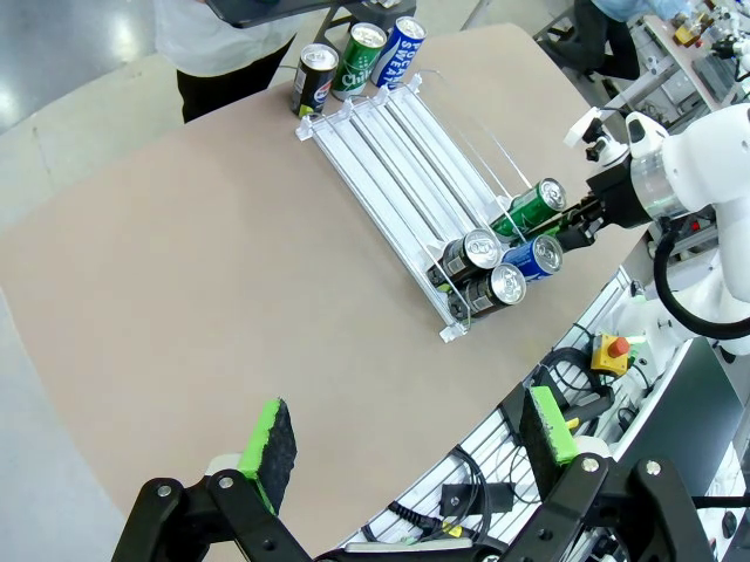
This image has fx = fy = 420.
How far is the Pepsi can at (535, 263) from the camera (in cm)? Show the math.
Real size ≈ 5.0 cm
Endpoints: (526, 243), (543, 278)
Size in the image = √((543 − 526)² + (278 − 243)²) = 39 px
Distance from the camera = focal length × real size ÷ size in the image = 420 × 5.0 ÷ 39 = 53.8 cm
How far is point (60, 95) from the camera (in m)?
1.309
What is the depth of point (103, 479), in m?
0.404
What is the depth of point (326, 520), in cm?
47.7
